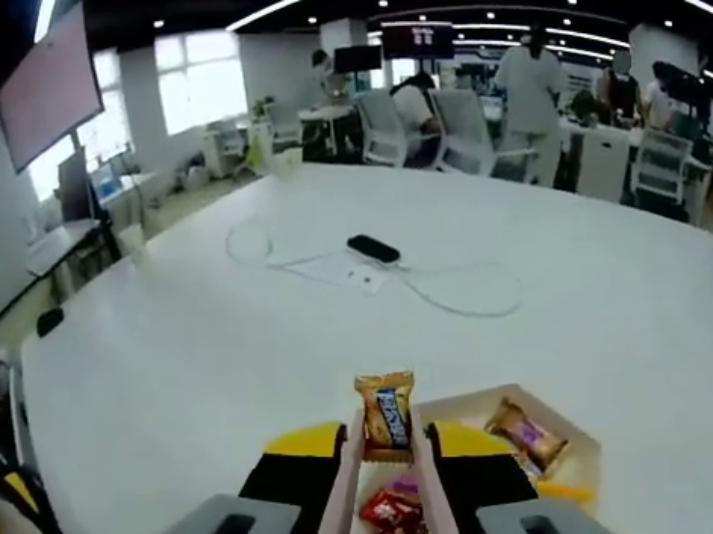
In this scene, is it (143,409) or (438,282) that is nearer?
(143,409)

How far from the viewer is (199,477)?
9.86 inches

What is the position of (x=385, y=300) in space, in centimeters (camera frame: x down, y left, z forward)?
(4.8, -4.1, 45.9)

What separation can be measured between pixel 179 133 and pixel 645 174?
5.70m

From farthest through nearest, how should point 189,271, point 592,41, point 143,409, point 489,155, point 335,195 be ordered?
point 592,41 → point 489,155 → point 335,195 → point 189,271 → point 143,409

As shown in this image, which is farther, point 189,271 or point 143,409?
point 189,271

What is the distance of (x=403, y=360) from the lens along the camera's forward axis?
36.0 cm

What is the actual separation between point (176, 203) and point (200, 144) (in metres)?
1.22

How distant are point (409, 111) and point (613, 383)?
1.98m

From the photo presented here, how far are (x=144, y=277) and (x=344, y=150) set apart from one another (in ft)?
11.79

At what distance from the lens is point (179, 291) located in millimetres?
555

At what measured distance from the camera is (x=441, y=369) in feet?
1.11

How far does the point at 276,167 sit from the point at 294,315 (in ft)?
2.63

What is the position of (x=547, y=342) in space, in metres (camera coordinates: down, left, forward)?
(0.095, -0.237, 0.342)

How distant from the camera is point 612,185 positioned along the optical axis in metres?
1.87

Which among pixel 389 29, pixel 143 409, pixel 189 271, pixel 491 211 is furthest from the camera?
pixel 389 29

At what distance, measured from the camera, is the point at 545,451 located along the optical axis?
214 mm

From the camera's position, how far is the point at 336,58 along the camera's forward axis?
3332mm

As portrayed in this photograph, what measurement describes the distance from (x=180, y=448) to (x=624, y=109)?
4.07 m

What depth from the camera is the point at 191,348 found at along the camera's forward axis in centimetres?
41.8

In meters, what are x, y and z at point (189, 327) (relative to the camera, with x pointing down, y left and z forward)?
(0.094, 0.269, 0.460)

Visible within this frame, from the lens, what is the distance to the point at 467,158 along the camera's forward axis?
1653mm

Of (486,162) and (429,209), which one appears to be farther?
(486,162)
